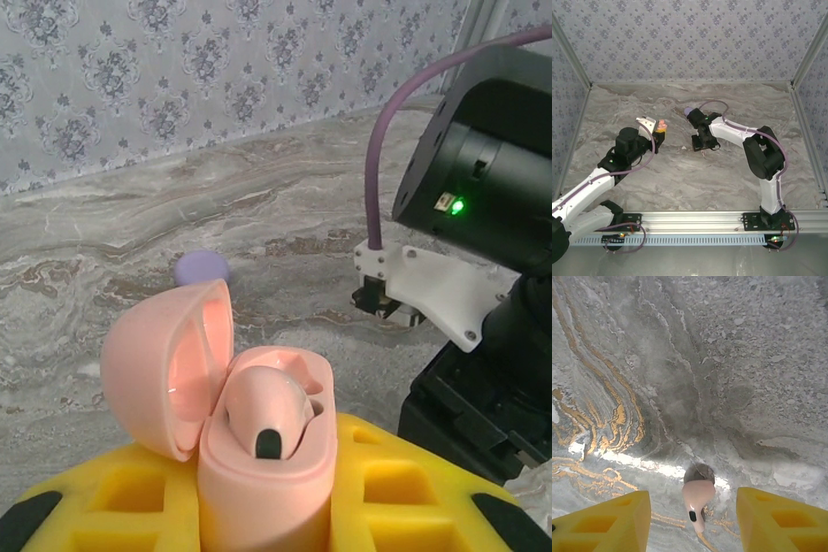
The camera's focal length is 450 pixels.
Operator: Please tell me the depth of the surface at (284, 271) as seen from the camera.
Robot: 17.1 inches
Operator: the surface at (512, 428) vs the pale pink charging case near (257, 466), which is further away
Robot: the surface at (512, 428)
Operator: How far off is the pale pink charging case near (257, 466) from the lavender round case near (200, 269)?
Robot: 13.7 inches
Operator: Determine the distance from the surface at (367, 494) to the surface at (512, 428).
Robot: 6.7 inches
